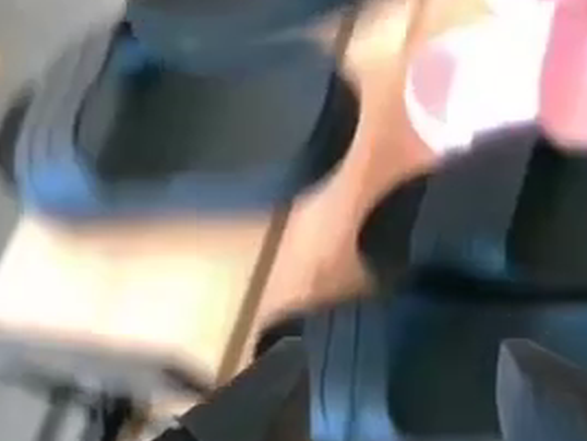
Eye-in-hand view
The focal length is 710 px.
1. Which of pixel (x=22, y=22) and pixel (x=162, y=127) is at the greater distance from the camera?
pixel (x=22, y=22)
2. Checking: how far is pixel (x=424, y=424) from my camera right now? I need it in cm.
~37.2 centimetres
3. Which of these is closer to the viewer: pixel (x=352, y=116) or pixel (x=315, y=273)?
pixel (x=352, y=116)
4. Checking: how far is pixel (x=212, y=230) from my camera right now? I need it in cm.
~36.8 centimetres
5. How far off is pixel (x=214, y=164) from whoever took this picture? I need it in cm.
~34.5 centimetres
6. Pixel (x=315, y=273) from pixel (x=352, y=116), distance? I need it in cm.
~18.5 centimetres
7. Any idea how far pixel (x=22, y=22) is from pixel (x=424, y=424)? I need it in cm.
~299.4 centimetres
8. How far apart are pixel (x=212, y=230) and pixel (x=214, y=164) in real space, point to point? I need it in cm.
~4.0 centimetres
